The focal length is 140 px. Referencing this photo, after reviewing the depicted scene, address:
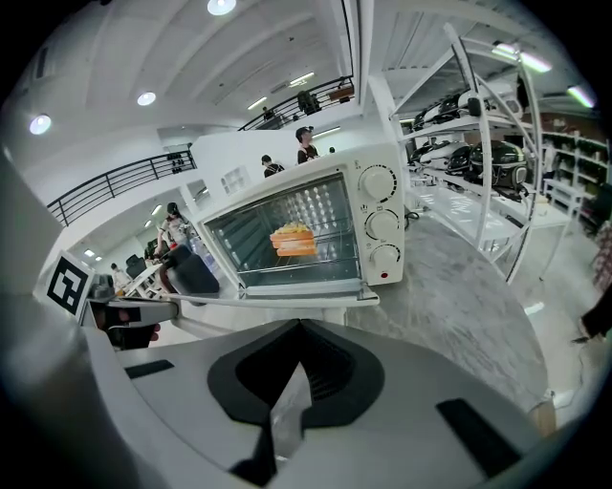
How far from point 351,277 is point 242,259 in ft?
0.98

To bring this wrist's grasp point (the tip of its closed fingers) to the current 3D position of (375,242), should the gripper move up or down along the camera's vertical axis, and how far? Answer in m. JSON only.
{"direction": "up", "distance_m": 0.062}

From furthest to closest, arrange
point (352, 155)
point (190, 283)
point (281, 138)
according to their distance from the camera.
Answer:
point (281, 138)
point (190, 283)
point (352, 155)

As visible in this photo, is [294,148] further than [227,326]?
Yes

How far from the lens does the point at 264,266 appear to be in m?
0.47

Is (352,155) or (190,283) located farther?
(190,283)

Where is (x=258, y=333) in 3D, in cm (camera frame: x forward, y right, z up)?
(8.4, -2.8, -5.7)

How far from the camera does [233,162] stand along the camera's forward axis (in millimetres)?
3493

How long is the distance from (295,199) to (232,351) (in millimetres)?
464

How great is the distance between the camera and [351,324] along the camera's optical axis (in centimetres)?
24.0

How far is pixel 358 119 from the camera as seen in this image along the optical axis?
11.623ft

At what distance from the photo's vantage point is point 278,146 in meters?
3.14

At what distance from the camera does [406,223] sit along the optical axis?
45.3 centimetres

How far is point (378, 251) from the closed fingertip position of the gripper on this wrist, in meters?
0.19

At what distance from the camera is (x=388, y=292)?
0.872 ft

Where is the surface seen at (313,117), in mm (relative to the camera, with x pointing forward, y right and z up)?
(3601, 354, 4073)

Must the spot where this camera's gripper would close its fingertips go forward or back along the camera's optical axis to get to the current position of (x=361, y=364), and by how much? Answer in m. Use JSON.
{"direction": "back", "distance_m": 0.054}

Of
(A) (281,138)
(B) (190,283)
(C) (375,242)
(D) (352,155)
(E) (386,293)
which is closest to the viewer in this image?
(D) (352,155)

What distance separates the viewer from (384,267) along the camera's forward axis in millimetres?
235

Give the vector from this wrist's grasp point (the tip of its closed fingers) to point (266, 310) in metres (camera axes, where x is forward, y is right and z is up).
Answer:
(0.230, -0.082, -0.106)

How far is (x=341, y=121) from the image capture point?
12.206 ft

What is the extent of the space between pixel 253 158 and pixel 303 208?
12.651ft

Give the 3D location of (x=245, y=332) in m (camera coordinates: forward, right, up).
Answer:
(0.084, -0.038, -0.057)

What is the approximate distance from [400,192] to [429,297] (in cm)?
20.9

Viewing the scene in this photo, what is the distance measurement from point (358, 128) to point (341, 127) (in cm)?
53.3

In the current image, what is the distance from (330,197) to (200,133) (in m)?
6.41

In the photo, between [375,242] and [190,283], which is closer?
[375,242]
